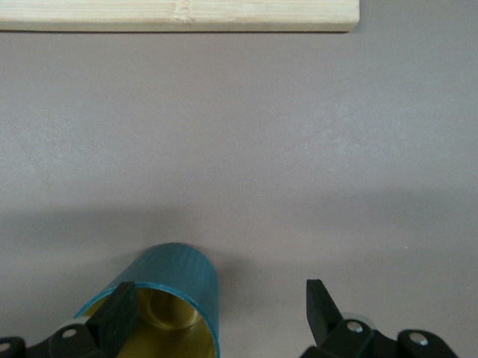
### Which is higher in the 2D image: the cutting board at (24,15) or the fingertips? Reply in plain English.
In the 2D image, the cutting board at (24,15) appears higher than the fingertips.

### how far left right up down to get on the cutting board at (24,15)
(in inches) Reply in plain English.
5.8 inches to the left and 6.9 inches up, then it's aligned.

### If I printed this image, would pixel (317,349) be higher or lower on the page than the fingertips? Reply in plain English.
In the image, pixel (317,349) appears lower than the fingertips.

